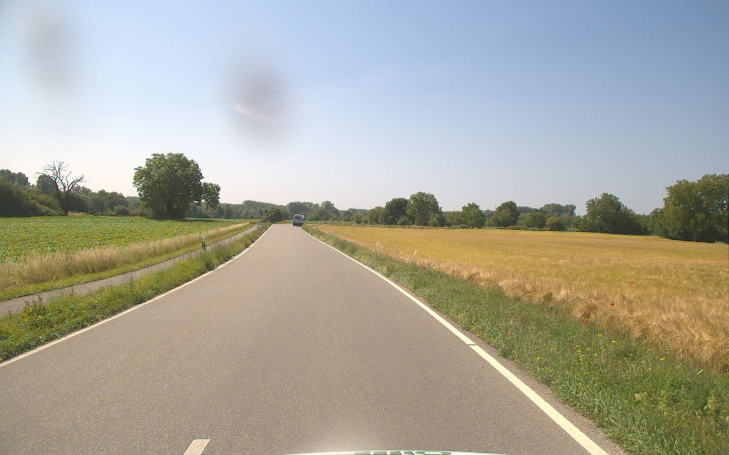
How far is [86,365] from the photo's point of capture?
7090 mm

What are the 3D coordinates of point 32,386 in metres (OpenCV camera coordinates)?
(-3.44, 1.58, 6.26)

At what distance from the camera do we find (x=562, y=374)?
6.07 m

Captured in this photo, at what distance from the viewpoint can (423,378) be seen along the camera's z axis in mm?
6327

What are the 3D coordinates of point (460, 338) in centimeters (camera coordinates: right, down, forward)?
(127, 155, 869)

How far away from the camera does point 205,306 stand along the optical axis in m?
12.4

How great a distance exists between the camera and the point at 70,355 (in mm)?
7718

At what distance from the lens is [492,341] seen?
27.1 feet

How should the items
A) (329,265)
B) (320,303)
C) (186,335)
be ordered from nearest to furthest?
(186,335), (320,303), (329,265)

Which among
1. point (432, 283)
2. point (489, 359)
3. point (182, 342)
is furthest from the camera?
point (432, 283)

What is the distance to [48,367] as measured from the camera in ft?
23.3

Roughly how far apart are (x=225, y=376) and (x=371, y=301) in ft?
22.6

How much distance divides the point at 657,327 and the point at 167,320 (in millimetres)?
7739

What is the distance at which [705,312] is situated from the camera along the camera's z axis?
897cm

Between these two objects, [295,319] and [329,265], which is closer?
[295,319]

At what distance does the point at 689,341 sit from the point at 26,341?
8.40 meters

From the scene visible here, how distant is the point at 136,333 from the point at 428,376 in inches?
196

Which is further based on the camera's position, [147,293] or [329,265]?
[329,265]

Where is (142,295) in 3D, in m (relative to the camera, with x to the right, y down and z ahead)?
(-4.86, 1.47, 13.06)

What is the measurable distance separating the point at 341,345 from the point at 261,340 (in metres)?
1.19

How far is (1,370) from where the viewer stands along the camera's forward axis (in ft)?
23.0

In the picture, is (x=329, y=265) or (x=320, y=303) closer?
(x=320, y=303)

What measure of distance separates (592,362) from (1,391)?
19.2 ft
